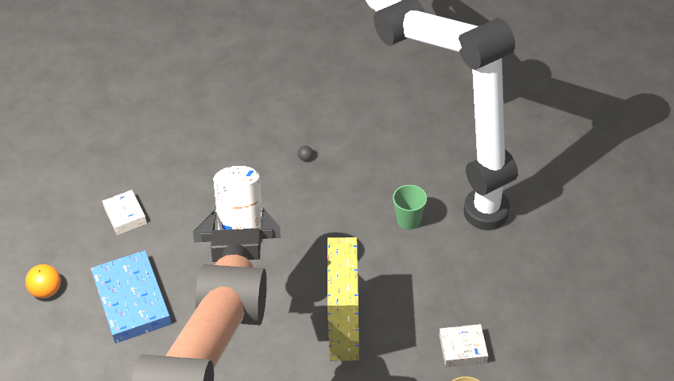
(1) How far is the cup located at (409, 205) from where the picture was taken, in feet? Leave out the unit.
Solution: 8
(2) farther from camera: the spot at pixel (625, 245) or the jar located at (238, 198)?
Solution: spot at pixel (625, 245)
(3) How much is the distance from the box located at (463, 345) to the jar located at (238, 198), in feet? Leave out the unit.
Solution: 2
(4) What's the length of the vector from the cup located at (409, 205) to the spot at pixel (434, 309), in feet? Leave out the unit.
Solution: 1
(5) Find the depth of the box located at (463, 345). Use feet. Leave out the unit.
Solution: 7
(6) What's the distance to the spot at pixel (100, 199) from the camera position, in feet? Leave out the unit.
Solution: 8
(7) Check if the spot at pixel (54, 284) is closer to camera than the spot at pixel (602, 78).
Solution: yes
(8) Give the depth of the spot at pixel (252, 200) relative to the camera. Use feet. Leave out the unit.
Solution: 7
